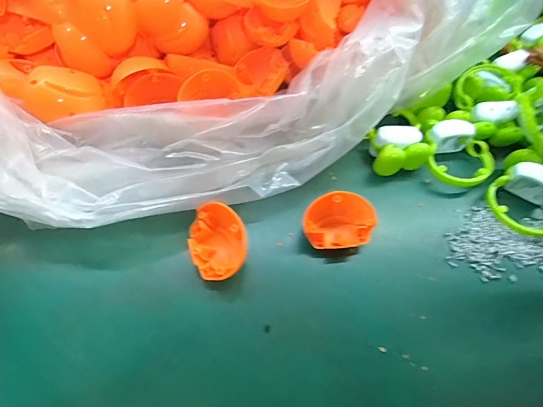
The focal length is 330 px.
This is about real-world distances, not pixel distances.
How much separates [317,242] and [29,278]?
0.341 m

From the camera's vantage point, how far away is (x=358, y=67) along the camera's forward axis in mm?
417

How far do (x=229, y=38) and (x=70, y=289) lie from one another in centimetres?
40.2

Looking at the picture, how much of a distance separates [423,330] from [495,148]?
311 mm

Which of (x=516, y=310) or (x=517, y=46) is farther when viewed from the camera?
(x=517, y=46)

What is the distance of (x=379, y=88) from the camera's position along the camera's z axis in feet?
1.372

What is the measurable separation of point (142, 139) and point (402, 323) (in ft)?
1.254

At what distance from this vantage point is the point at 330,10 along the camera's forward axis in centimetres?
47.4

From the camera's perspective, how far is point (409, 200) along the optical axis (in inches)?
18.56

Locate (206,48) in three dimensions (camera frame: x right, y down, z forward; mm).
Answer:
(-101, -240, 510)

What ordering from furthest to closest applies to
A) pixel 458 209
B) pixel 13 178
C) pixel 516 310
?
pixel 458 209 → pixel 516 310 → pixel 13 178

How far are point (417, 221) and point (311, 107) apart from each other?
0.215m

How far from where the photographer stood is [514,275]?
1.371ft

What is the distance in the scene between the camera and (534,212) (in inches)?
18.14

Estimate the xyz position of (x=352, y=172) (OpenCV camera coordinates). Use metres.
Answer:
(0.120, -0.047, 0.487)

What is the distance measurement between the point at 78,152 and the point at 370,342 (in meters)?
0.408

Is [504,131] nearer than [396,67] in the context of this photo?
No

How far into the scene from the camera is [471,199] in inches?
18.58

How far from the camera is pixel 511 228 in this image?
17.38 inches

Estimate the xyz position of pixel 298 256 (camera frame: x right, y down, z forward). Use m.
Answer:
(0.034, 0.069, 0.424)

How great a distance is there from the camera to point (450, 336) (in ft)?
1.256

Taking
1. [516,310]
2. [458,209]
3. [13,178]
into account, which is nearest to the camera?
[13,178]

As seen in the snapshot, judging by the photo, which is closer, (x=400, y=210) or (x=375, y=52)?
(x=375, y=52)
